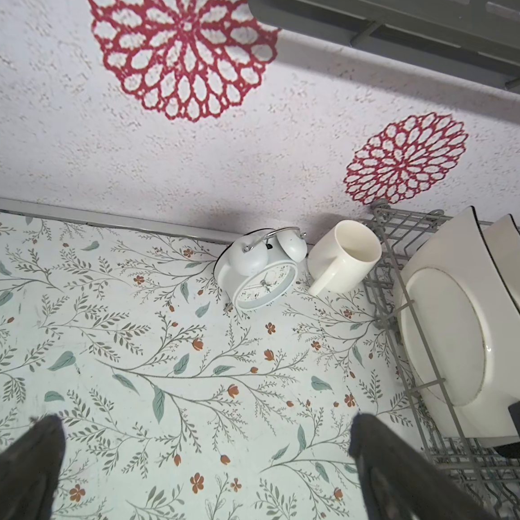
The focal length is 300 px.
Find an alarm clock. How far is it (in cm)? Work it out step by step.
Location: (257, 265)
Endpoints: (225, 292), (305, 234)
Apparent size = sqrt((305 - 225)^2 + (292 - 234)^2) = 99 px
Actual size ≈ 12.3 cm
Distance = focal length * actual size / apparent size = 300 * 12.3 / 99 = 37.3 cm
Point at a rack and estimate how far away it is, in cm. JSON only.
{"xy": [403, 223], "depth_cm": 53.4}
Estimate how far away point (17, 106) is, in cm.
37.0
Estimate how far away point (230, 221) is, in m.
0.537
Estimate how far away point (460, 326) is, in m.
0.345
